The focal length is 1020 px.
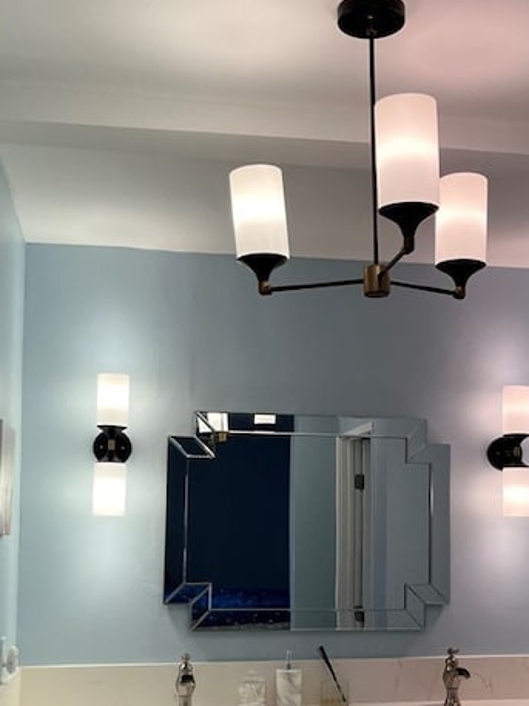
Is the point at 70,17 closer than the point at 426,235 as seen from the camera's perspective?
Yes

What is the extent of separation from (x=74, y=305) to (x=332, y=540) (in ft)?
4.08

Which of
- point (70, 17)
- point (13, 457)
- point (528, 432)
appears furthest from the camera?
point (528, 432)

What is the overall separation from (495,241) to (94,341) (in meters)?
1.46

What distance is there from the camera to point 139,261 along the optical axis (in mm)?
3754

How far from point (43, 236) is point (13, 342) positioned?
498 millimetres

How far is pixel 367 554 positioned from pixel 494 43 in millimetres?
2001

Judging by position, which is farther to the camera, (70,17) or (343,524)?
(343,524)

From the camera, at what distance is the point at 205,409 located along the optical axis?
3.71m

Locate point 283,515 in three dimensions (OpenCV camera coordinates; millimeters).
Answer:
(66, 584, 3630)

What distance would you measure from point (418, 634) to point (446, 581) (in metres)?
0.22

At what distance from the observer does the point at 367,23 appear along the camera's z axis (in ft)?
6.80

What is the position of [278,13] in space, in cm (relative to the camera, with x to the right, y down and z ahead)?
(3, -67, 212)

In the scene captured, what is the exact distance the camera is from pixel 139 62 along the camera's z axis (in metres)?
2.37

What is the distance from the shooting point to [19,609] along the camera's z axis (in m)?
3.46

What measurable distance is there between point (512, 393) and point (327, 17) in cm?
198

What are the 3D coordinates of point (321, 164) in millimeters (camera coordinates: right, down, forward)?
(150, -487, 2707)

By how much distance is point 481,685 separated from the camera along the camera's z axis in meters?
3.63

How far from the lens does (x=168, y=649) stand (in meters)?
3.52

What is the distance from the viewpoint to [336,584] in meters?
3.62

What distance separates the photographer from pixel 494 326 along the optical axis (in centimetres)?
393

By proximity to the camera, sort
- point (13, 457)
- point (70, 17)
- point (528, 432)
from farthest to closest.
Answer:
point (528, 432), point (13, 457), point (70, 17)

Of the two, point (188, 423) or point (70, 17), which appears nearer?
point (70, 17)
